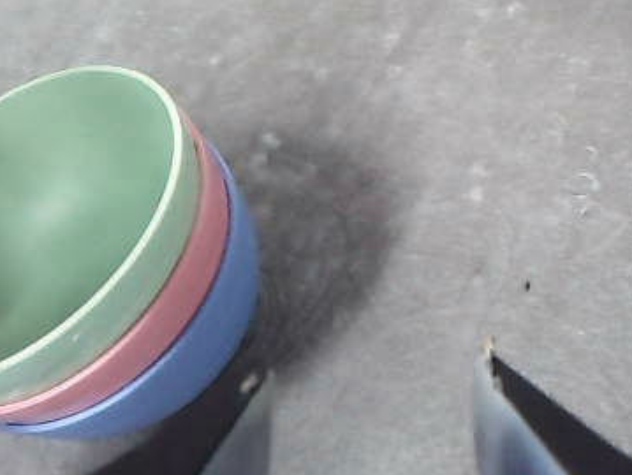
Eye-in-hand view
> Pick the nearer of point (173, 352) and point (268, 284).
point (173, 352)
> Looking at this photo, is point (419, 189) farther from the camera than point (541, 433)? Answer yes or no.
Yes
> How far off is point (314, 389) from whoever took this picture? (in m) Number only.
0.351
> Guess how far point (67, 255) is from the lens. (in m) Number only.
0.394
